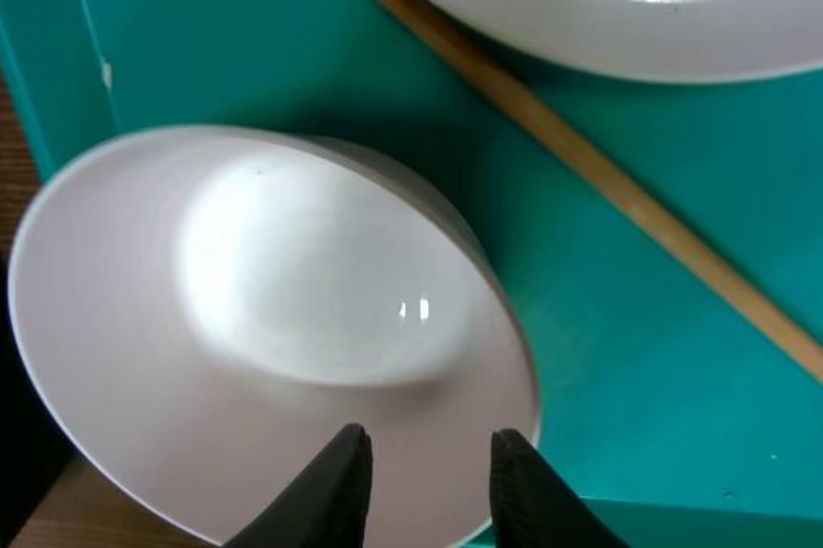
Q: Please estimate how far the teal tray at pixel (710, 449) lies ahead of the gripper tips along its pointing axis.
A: 46 millimeters or so.
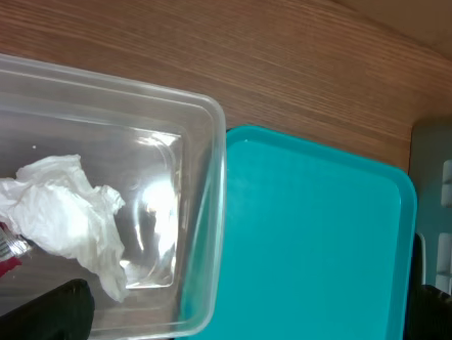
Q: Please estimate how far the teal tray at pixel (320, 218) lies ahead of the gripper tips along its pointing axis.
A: 284 millimeters or so.
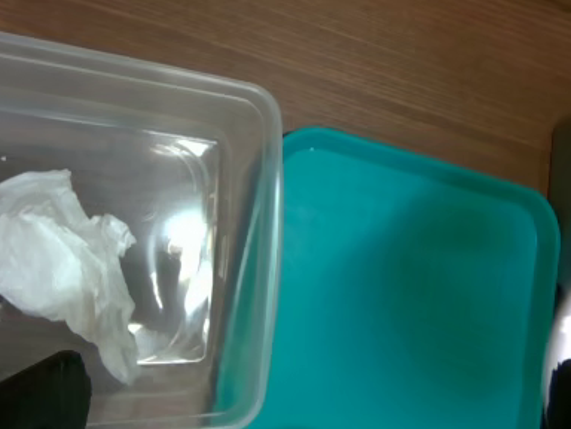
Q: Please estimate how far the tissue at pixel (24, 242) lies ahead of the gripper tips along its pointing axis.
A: 152 millimeters or so.
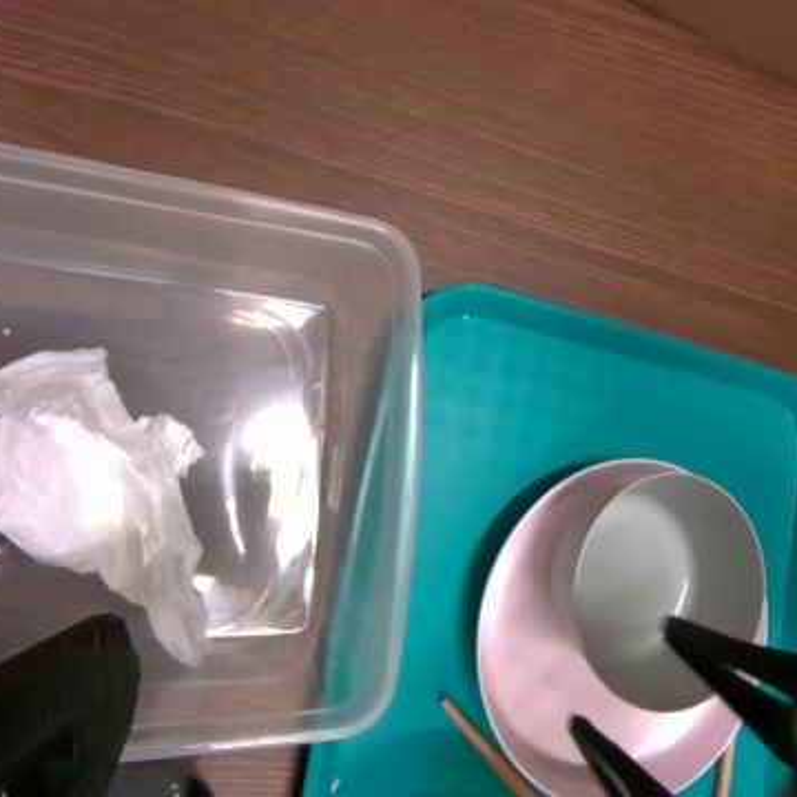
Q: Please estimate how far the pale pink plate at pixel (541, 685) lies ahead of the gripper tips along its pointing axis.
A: 207 millimeters or so.
